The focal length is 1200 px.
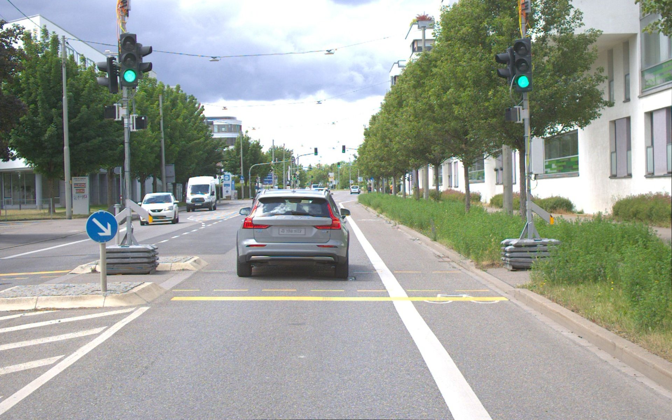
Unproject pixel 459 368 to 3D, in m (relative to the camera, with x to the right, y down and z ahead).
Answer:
(1.08, 1.38, 10.27)

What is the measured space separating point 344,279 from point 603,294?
20.2 ft

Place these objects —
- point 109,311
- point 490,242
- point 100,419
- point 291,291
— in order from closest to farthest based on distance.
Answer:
1. point 100,419
2. point 109,311
3. point 291,291
4. point 490,242

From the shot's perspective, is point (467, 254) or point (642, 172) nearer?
point (467, 254)

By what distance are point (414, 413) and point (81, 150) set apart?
59.9 metres

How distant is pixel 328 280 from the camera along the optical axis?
1930 cm

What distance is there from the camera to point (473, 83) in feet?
91.4

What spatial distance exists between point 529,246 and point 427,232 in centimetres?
1710

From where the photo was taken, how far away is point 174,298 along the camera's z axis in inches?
650

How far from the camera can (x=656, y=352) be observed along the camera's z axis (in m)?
10.2

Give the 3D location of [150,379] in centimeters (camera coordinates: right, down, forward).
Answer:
(-147, 138, 963)

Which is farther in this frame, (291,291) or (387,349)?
(291,291)

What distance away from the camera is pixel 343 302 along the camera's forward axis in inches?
628

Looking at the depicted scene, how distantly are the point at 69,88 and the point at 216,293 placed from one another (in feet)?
180

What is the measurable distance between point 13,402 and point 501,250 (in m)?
14.2

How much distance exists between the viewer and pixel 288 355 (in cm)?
1101

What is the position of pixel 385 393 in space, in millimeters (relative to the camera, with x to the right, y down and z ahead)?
(391, 1409, 9065)

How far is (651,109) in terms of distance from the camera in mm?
43584

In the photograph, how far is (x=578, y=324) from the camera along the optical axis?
501 inches

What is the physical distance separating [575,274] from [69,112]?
56135 mm

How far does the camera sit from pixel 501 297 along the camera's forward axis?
16680 mm

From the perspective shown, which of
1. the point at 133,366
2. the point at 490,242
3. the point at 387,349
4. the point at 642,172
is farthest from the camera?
the point at 642,172

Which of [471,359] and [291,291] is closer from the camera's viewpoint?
[471,359]
